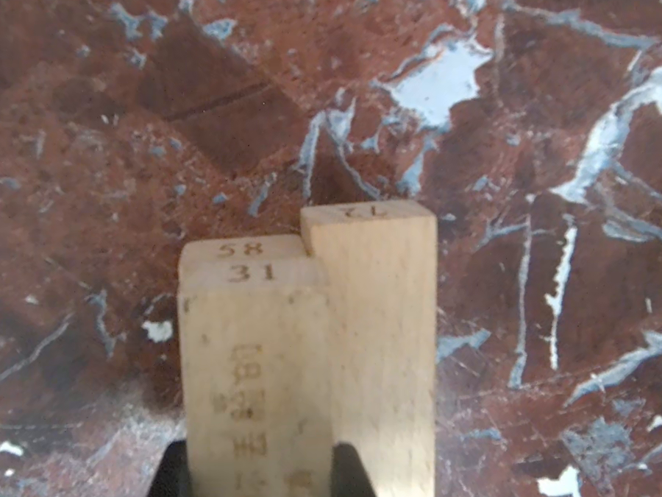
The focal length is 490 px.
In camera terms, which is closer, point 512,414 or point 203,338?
point 203,338

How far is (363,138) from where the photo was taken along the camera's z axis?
105 millimetres

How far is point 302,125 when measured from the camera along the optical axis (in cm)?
10.2

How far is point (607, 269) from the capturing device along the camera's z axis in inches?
4.91

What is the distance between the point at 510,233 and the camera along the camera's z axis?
117 millimetres

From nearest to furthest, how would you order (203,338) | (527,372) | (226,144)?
(203,338)
(226,144)
(527,372)

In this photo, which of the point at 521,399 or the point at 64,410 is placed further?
the point at 521,399

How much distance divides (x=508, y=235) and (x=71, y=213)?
3.77 inches

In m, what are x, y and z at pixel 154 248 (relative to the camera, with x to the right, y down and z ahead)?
(-0.038, 0.000, 0.103)

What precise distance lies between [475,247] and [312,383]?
52mm

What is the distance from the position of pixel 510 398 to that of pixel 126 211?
9.9 centimetres

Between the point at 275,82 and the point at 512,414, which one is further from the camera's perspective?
the point at 512,414

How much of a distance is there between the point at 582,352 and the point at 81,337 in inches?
4.61

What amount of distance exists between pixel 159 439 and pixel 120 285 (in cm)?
3.6

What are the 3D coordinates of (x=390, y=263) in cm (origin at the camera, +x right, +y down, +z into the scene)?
(1.1, 0.2, 9.8)

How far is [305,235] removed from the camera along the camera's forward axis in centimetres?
9.7

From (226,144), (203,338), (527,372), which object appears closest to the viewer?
(203,338)

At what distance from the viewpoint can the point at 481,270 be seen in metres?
0.119

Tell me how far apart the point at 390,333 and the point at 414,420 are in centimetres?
1.9

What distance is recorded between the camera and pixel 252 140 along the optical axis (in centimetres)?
10.0

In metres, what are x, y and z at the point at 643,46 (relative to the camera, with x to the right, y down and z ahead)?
(0.067, -0.042, 0.111)

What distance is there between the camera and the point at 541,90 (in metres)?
0.109

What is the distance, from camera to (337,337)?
0.327 feet
